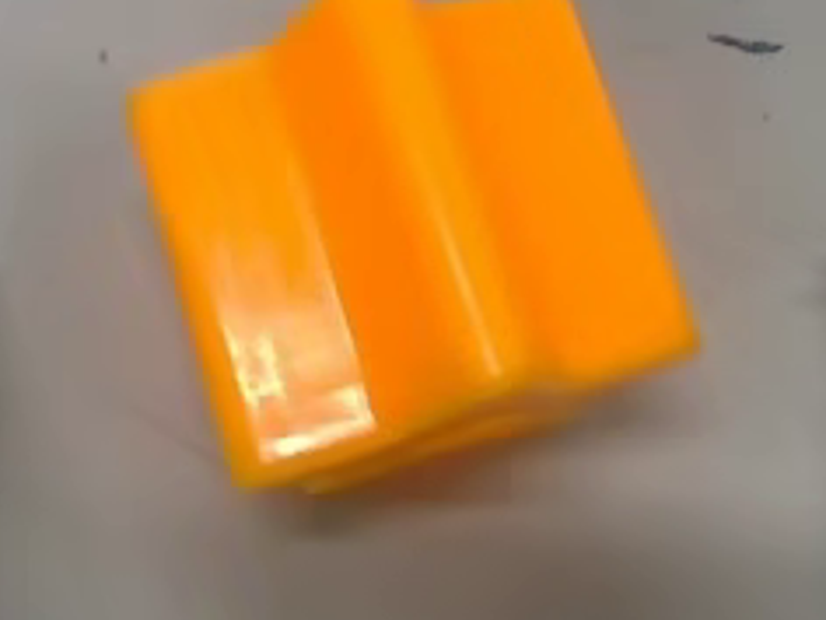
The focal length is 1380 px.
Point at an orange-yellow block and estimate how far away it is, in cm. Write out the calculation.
Position in the image: (400, 201)
Endpoints: (180, 284), (622, 136)
Size in the image = sqrt((622 - 180)^2 + (284 - 136)^2) = 466 px
Real size: about 3.3 cm
Distance = focal length * real size / size in the image = 1380 * 3.3 / 466 = 9.8 cm
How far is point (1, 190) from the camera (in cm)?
11.4
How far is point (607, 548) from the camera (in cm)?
10.2
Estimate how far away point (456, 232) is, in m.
0.088
